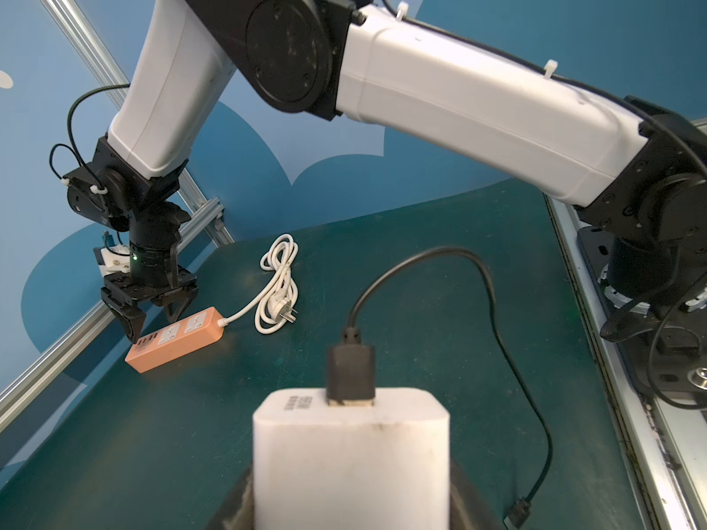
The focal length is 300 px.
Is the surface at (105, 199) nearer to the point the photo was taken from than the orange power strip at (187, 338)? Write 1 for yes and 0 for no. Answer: 1
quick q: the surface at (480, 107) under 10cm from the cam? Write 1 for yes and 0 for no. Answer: 0
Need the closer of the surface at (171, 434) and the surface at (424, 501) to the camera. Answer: The surface at (424, 501).
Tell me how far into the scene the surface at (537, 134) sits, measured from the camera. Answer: Around 19.8cm.
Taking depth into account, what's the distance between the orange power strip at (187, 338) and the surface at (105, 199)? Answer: Around 19.7cm.
